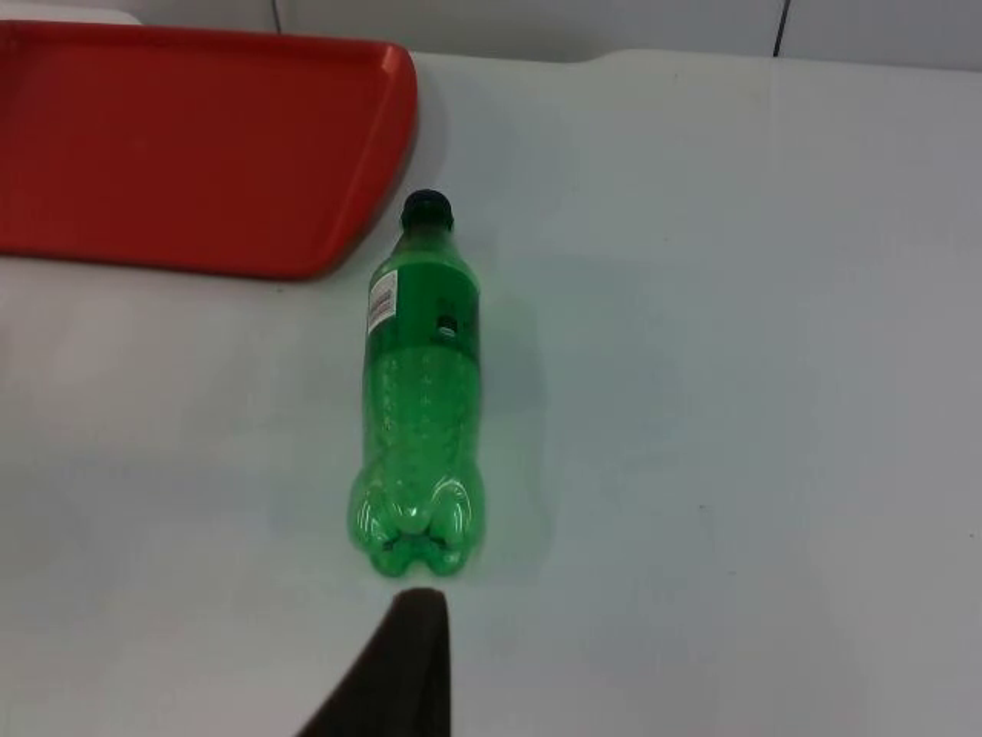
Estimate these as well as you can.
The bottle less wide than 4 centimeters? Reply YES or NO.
NO
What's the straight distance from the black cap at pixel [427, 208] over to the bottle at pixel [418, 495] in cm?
Around 20.6 centimeters, point to point.
